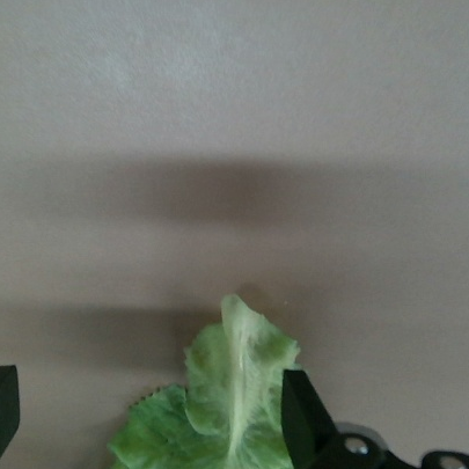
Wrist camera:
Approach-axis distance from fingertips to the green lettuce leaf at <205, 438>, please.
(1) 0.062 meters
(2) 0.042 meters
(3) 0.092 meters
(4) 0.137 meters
1
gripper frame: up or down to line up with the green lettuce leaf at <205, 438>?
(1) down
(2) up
1
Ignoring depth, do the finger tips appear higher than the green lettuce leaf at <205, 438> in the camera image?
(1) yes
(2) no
1
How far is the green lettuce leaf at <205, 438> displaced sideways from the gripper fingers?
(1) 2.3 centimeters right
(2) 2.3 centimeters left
1
